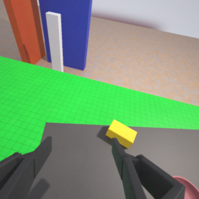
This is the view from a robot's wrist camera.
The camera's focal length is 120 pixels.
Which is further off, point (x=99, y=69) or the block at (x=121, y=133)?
point (x=99, y=69)

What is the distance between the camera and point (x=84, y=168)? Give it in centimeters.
approximately 26.9 centimeters

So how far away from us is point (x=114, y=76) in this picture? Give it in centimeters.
approximately 181.6 centimeters

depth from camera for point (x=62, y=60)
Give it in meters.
approximately 1.312 meters

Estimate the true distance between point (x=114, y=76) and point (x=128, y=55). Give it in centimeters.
approximately 79.8 centimeters

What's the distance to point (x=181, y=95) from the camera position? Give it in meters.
approximately 1.764 meters

